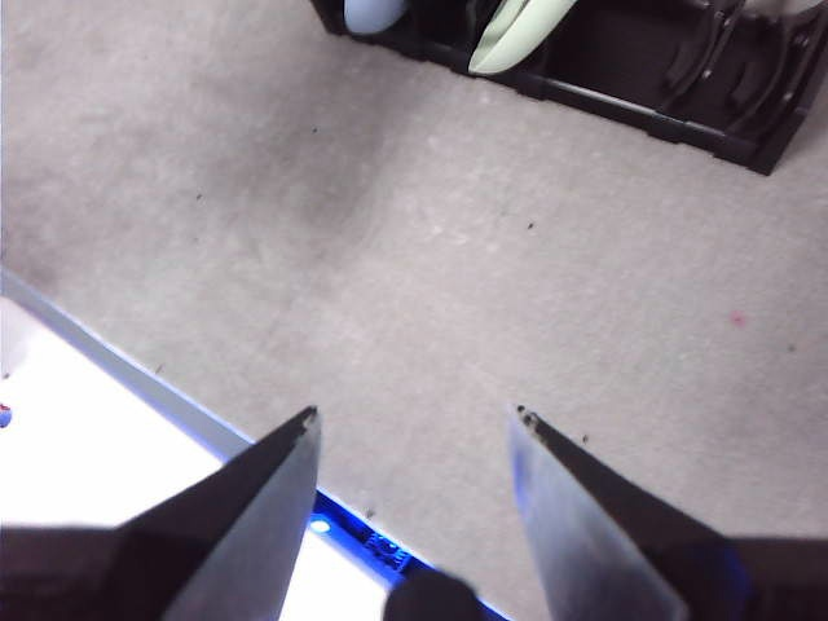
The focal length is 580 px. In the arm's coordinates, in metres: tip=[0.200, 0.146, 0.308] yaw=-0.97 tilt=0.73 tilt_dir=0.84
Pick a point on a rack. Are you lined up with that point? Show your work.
Rack: pixel (648, 76)
Where the gripper would land if it went straight down: (508, 484)
Offset right in the image ≈ 0.122 m
Offset up in the image ≈ 0.308 m
Image right, in the arm's axes = (cos(yaw), sin(yaw)) = (cos(-0.97), sin(-0.97)) = (0.565, -0.825)
Image up, in the arm's axes = (-sin(yaw), cos(yaw)) = (0.825, 0.565)
Move = offset right * image right + offset up * image up = 0.122 * (0.565, -0.825) + 0.308 * (0.825, 0.565) = (0.323, 0.073) m
Target = tip + move = (0.200, 0.146) + (0.323, 0.073) = (0.523, 0.219) m
Length of the move = sqrt(0.323^2 + 0.073^2) = 0.331 m
Lined up (within 0.02 m)? 0.331 >= 0.02, so no
